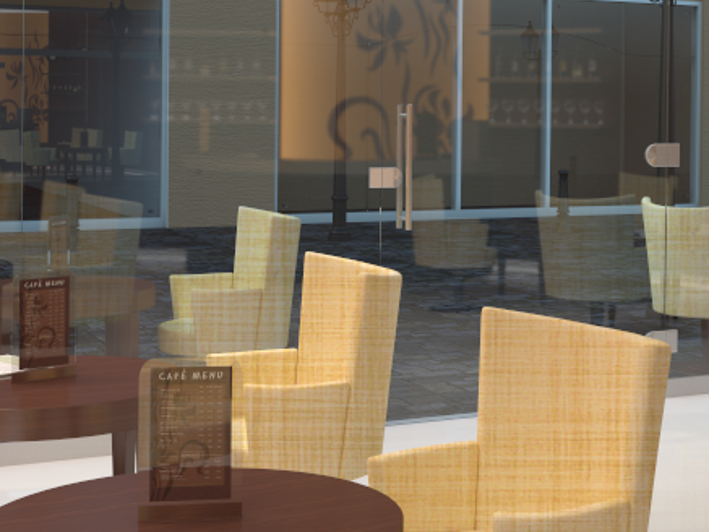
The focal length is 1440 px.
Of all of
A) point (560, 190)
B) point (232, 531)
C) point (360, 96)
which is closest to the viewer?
point (232, 531)

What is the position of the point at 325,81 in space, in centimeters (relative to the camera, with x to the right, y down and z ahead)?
(-14, -86, 677)

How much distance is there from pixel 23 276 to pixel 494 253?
10.2 ft

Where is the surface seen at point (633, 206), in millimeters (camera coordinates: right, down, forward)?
(1462, -305, 7465)

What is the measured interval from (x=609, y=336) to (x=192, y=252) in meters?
3.35

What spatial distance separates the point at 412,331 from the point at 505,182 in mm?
873

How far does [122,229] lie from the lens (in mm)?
6510

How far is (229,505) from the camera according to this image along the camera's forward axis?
3.11 m

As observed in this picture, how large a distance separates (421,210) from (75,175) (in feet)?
5.38

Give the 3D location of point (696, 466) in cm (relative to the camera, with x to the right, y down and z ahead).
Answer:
(148, 87, 619)

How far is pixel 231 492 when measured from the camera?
3.11 metres

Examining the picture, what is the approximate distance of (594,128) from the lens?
7332 millimetres

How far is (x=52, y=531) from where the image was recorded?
304 centimetres

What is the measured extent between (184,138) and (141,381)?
3599mm

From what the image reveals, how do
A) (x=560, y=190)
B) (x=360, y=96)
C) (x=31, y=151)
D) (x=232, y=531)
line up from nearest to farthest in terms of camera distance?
(x=232, y=531) < (x=31, y=151) < (x=360, y=96) < (x=560, y=190)

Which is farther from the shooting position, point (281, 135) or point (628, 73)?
point (628, 73)

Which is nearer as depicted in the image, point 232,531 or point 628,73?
point 232,531

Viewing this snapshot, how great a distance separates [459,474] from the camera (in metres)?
3.73

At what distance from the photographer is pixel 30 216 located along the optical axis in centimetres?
636

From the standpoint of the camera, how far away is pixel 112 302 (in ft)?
21.4

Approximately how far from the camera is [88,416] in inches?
169

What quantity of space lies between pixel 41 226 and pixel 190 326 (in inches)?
31.5

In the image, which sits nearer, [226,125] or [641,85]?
[226,125]
